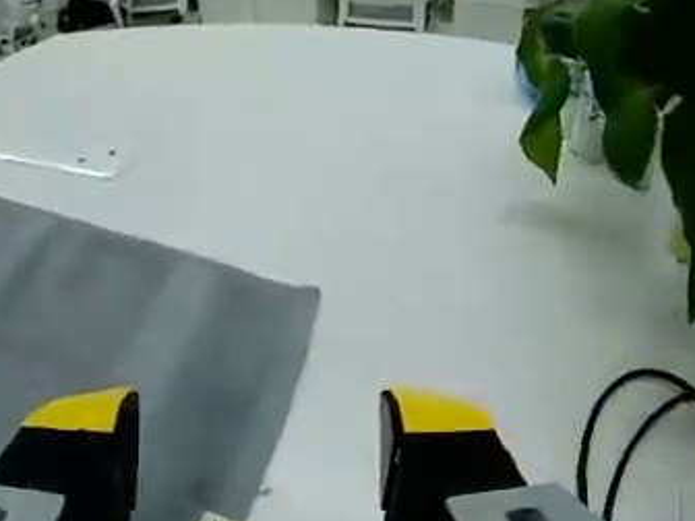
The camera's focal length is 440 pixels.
camera to point x=104, y=1 distance pls
In inches, please. Answer in JSON.
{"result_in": 79.5}
Along the viewing direction, how far away is point x=282, y=304? In inches, please. Answer in JSON.
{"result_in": 10.3}
Please estimate how far point x=422, y=491 lies from point x=342, y=493. In inches, please. Answer in JSON.
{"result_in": 4.9}
